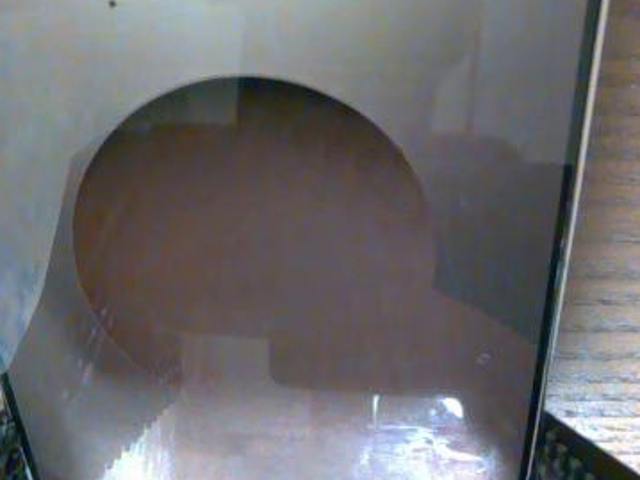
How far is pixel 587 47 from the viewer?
7.2 cm

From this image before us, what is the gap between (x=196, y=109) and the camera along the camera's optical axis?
2.84 inches

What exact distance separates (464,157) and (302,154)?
0.02 m

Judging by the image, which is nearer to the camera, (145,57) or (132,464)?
(145,57)

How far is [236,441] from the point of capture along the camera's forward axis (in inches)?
3.54

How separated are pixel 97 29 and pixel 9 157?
0.02 metres

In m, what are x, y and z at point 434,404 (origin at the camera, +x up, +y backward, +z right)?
(-0.025, -0.088, 0.017)

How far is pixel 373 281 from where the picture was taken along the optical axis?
8.1cm

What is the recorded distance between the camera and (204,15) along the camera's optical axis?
68 mm

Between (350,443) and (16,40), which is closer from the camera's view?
(16,40)

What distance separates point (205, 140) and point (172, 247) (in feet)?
0.05

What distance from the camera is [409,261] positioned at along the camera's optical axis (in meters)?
0.08

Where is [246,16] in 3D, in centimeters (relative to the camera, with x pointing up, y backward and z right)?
(2.6, -6.8, -0.9)

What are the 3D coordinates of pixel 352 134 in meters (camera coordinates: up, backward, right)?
(0.013, -0.074, 0.004)

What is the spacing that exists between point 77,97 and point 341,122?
33mm

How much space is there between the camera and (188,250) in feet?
0.26

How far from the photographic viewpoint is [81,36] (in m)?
0.07

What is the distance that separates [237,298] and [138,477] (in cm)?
3.6

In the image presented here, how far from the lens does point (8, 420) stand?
3.33 inches
